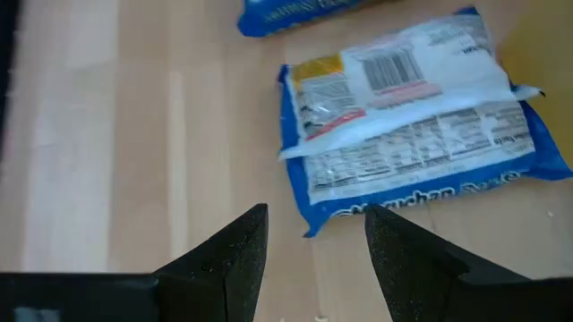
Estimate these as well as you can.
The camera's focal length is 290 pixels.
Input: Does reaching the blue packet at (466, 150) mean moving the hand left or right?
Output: Right
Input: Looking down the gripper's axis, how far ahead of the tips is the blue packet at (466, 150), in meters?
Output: 0.045m
